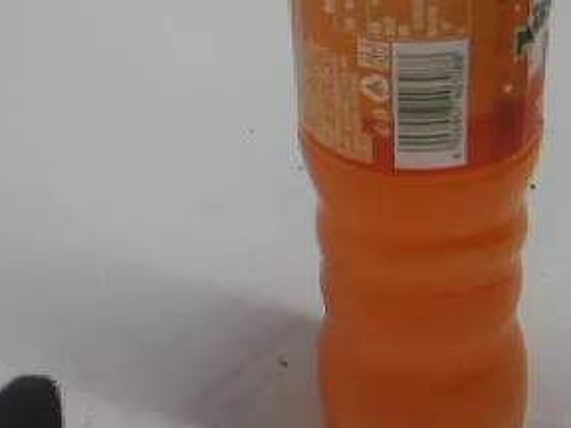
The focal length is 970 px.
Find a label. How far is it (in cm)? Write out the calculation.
Position in the image: (419, 52)
Opposite edges: (296, 50), (545, 41)
Apparent size = sqrt((545 - 296)**2 + (50 - 41)**2) = 249 px
Real size ~ 5.7 cm
Depth = focal length * real size / apparent size = 970 * 5.7 / 249 = 22.2 cm
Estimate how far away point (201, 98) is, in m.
0.462
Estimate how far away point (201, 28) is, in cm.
52.0
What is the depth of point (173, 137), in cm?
43.6
